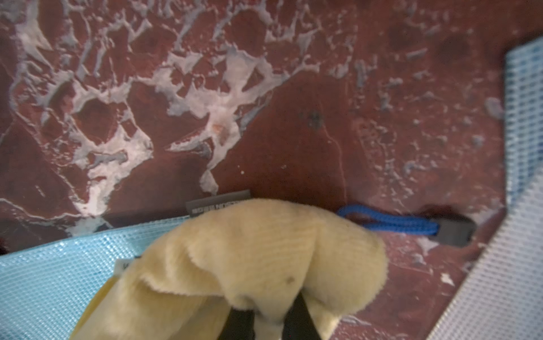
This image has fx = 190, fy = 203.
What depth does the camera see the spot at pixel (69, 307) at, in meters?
approx. 0.147 m
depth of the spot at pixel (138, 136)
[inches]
approx. 3.9 in
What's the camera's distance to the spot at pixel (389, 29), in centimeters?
approx. 7.2 cm
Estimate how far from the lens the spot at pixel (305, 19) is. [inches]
approx. 3.0 in
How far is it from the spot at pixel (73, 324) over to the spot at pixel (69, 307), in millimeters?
approx. 16 mm
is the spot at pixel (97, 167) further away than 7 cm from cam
yes
